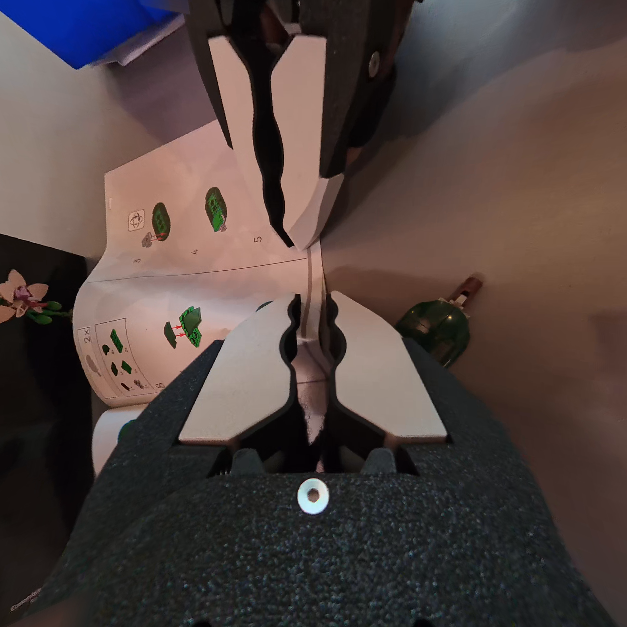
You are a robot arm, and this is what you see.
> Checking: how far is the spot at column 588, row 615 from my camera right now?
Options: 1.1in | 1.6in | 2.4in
1.6in
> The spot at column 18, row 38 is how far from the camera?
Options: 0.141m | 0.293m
0.293m
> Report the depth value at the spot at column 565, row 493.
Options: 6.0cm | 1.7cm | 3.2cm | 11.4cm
11.4cm
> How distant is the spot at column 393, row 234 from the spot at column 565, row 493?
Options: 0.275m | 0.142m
0.142m
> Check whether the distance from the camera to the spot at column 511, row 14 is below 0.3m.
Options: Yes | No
Yes
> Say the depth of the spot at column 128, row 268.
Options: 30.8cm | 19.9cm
19.9cm
